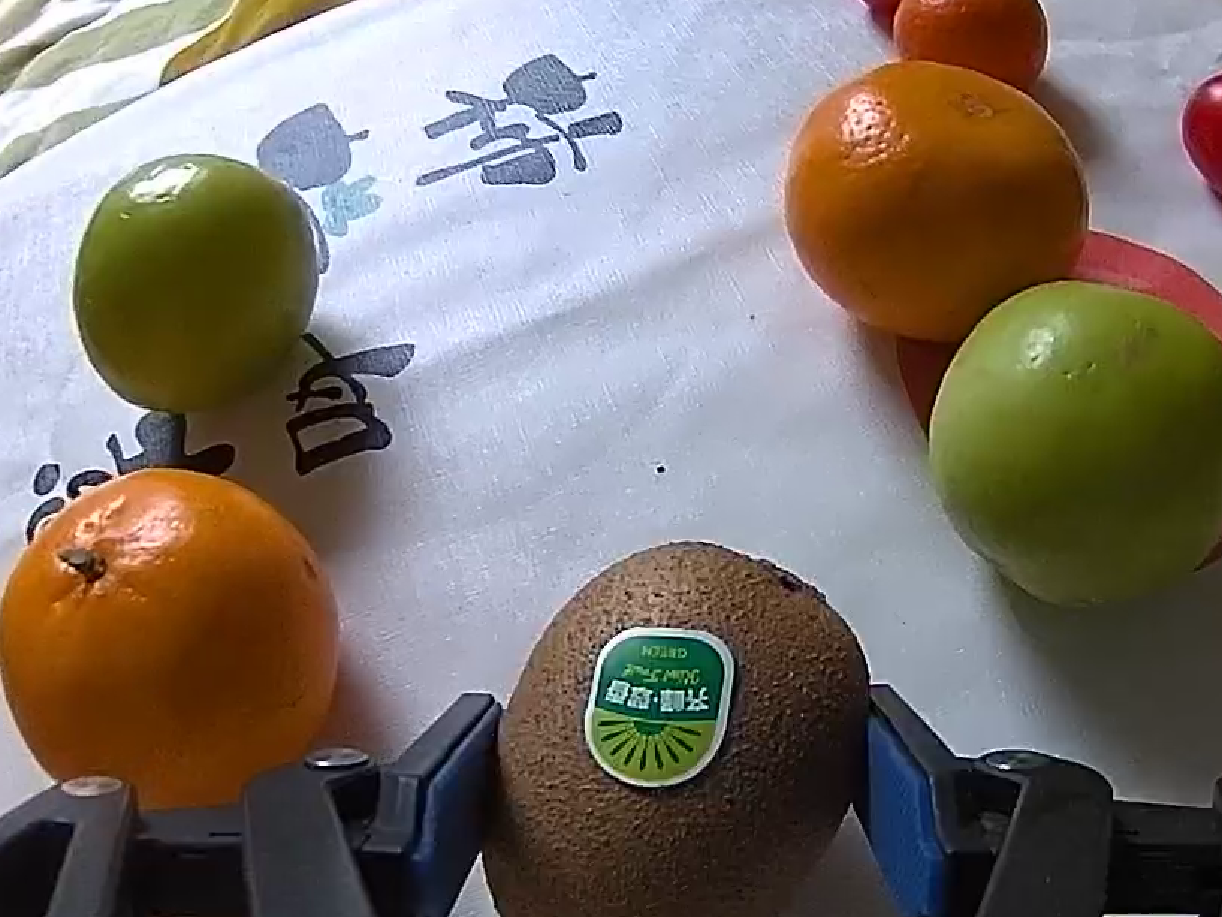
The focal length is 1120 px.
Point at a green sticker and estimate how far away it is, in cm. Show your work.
Location: (660, 691)
Opposite edges: (644, 787), (671, 629)
Apparent size = √((671 - 644)² + (787 - 629)²) = 160 px
True size ≈ 1.9 cm
Depth = focal length × true size / apparent size = 1120 × 1.9 / 160 = 13.3 cm
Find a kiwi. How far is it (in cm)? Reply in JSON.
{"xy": [642, 866], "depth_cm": 12.3}
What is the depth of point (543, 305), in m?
0.237
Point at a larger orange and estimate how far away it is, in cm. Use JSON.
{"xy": [169, 624], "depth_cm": 15.5}
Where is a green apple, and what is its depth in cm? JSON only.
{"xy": [1091, 421], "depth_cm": 15.1}
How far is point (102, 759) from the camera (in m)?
0.153
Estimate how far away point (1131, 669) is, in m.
0.175
